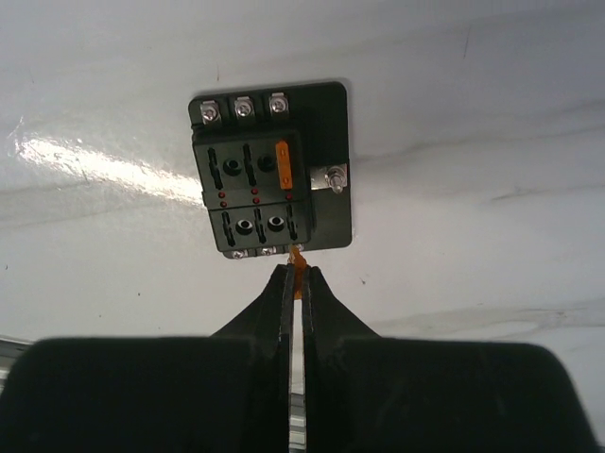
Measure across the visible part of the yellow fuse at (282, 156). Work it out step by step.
True size ≈ 2.0 cm
Edge pixels: (281, 140), (286, 188)
Size in pixels = √((286 - 281)² + (188 - 140)²) = 48 px
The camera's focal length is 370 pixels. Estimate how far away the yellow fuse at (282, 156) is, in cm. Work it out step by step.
Depth = focal length × true size / size in pixels = 370 × 2.0 / 48 = 15.4 cm
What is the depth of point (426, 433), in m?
0.029
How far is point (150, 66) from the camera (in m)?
0.159
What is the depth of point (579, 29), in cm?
16.0
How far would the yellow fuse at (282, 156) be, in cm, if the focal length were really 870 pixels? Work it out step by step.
Depth = focal length × true size / size in pixels = 870 × 2.0 / 48 = 36.2 cm
